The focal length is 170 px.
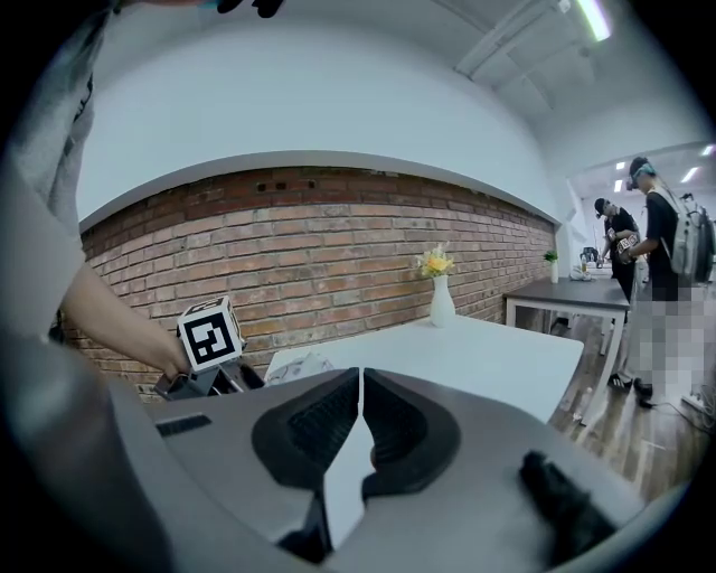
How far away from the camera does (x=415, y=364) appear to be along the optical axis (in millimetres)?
406

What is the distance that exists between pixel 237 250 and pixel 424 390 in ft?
2.262

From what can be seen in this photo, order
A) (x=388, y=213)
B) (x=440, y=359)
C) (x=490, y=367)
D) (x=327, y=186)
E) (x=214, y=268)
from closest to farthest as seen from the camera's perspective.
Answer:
1. (x=490, y=367)
2. (x=440, y=359)
3. (x=214, y=268)
4. (x=327, y=186)
5. (x=388, y=213)

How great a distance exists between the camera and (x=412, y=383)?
0.269ft

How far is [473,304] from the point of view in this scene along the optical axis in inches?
34.84

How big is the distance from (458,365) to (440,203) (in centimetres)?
79.1

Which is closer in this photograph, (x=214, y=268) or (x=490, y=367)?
(x=490, y=367)

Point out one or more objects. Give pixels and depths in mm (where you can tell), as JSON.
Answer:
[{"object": "umbrella", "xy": [299, 366]}, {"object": "brick wall", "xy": [313, 259], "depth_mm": 618}, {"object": "dark table", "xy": [564, 294]}]

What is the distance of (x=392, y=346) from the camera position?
533 mm

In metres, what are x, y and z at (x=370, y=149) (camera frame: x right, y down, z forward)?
(0.039, -0.508, 0.524)

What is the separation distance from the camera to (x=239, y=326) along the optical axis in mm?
540

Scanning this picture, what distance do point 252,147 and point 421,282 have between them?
85.3 cm

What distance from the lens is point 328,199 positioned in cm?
62.7

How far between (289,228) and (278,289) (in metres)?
0.229

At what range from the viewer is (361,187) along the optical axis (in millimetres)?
665

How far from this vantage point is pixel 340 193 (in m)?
0.640

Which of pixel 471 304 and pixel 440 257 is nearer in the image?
pixel 440 257

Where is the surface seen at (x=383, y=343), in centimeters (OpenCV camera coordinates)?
(8.1, 19.7, 57.4)
